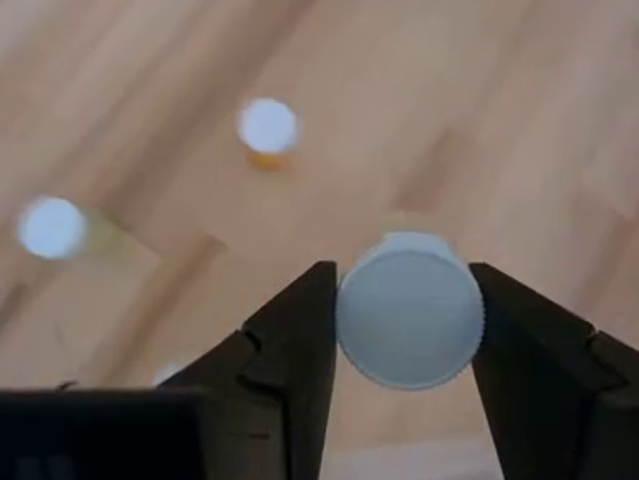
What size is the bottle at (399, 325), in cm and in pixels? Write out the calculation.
Actual size ≈ 2.5 cm
Edge pixels: (357, 368), (464, 262)
Size in pixels = √((464 - 357)² + (368 - 262)²) = 151 px
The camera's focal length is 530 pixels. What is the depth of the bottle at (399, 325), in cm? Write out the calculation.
Distance from the camera = focal length · actual size / size in pixels = 530 · 2.5 / 151 = 8.8 cm
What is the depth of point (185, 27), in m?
0.299
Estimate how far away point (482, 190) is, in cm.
32.8
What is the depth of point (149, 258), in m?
0.286
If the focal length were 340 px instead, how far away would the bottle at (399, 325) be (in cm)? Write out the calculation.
Distance from the camera = focal length · actual size / size in pixels = 340 · 2.5 / 151 = 5.6 cm
